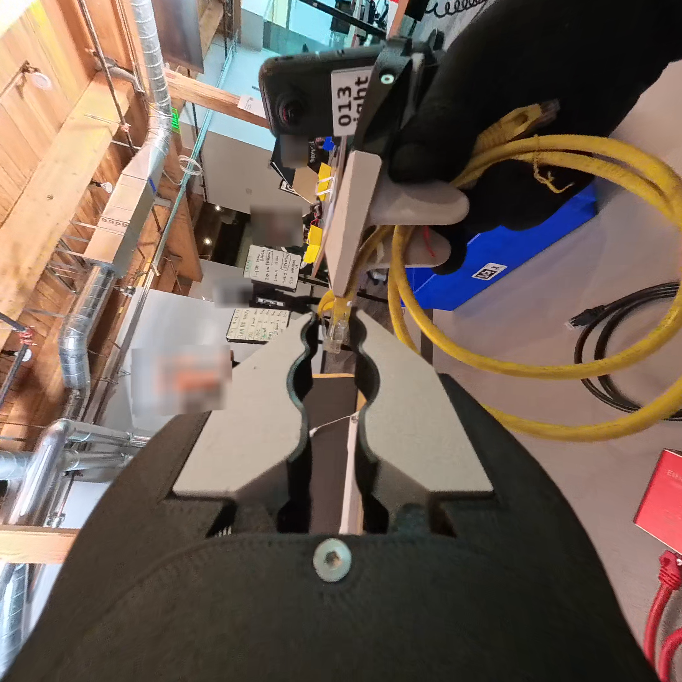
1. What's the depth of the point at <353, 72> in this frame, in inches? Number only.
7.7
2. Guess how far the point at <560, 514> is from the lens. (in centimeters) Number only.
6.0
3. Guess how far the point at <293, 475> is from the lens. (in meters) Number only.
0.069
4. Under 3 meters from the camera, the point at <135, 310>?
no
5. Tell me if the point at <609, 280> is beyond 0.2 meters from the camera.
yes
